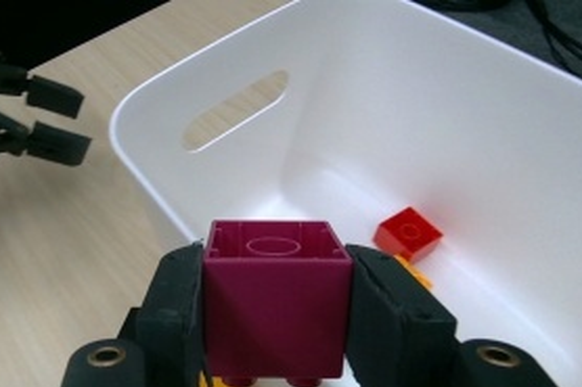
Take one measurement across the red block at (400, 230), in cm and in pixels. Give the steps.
Real span ≈ 3.5 cm
Edge pixels: (387, 217), (424, 254)
Span in the image = √((424 − 387)² + (254 − 217)²) = 52 px
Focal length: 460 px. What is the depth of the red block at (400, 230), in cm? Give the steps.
Distance from the camera = focal length × real span / span in the image = 460 × 3.5 / 52 = 31.0 cm
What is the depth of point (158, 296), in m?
0.079
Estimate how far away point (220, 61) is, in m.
0.247
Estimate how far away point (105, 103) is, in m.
0.445
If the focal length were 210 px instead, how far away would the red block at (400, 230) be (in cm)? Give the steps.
Distance from the camera = focal length × real span / span in the image = 210 × 3.5 / 52 = 14.1 cm
